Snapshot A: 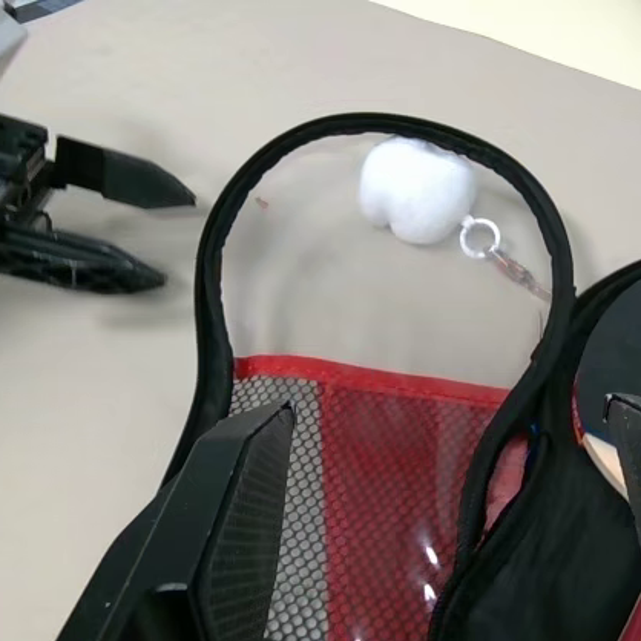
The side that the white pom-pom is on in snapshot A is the right.
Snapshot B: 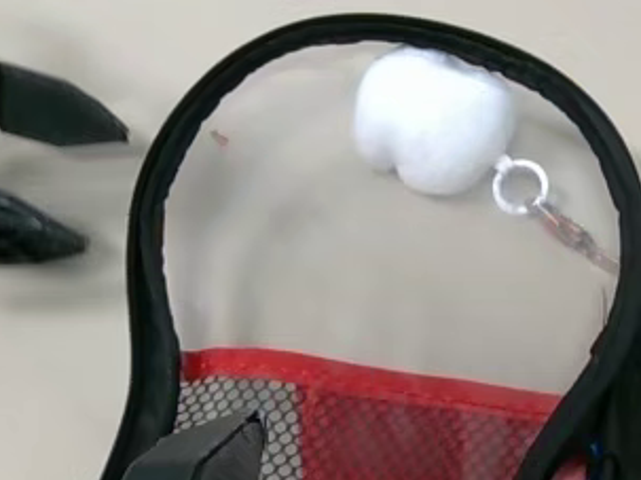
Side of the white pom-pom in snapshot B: right.
